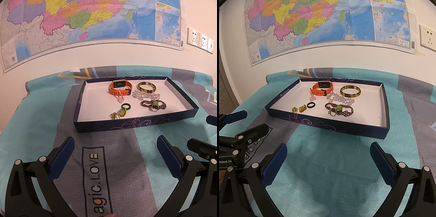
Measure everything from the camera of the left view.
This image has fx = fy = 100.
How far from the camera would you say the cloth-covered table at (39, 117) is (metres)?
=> The cloth-covered table at (39, 117) sits about 0.242 m away.
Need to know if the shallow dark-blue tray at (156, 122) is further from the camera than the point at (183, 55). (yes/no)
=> No
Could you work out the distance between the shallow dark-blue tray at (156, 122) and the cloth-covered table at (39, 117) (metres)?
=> About 0.298 m, straight-line.
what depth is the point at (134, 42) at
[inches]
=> Roughly 12.7 in.
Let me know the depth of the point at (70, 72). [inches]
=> Maybe 14.6 in.
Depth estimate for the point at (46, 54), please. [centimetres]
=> Roughly 32.7 cm from the viewpoint.
